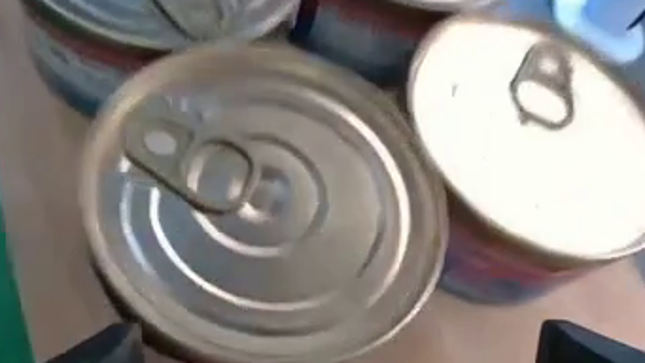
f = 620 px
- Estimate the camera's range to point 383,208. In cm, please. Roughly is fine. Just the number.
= 16
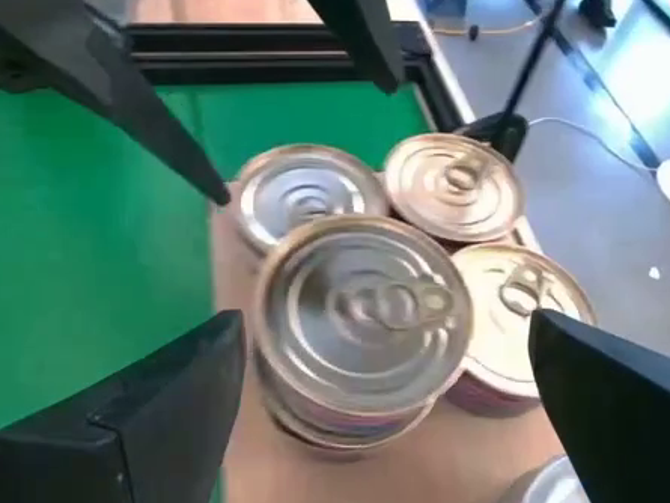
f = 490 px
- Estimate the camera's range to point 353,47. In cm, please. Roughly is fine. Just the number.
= 15
